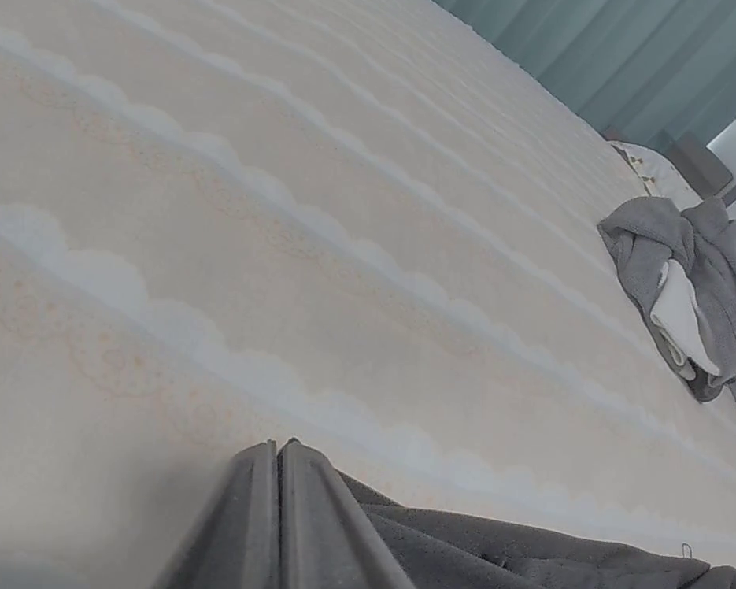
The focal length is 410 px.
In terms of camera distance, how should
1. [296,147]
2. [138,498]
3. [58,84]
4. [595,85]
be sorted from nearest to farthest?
[138,498] → [58,84] → [296,147] → [595,85]

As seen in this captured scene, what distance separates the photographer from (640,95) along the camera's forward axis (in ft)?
4.251

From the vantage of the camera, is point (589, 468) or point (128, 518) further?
point (589, 468)

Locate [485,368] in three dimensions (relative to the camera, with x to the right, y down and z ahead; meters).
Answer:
(0.053, 0.033, 0.186)

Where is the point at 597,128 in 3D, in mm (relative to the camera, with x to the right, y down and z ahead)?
(894, -593, 1418)

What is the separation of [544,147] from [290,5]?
1.255ft

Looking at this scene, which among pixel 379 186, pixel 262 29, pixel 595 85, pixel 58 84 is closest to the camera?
pixel 58 84

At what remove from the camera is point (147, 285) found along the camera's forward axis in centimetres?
10.9

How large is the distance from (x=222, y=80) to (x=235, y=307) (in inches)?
5.24

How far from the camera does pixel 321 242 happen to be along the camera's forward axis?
0.164 m

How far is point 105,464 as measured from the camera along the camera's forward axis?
0.263 feet

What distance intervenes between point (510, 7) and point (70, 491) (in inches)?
62.13

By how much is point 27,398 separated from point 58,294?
0.030 m

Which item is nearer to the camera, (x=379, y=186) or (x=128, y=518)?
(x=128, y=518)

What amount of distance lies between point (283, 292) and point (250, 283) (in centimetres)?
1.2

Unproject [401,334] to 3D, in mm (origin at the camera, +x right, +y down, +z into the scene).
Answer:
(13, 16, 165)

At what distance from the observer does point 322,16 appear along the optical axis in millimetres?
330

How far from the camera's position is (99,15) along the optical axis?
15.5cm

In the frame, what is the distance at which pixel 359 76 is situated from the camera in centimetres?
28.6

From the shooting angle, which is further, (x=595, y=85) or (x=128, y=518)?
(x=595, y=85)

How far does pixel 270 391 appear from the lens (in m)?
0.118

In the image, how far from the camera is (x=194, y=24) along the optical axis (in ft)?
0.658

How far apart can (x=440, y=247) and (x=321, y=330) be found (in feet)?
0.327
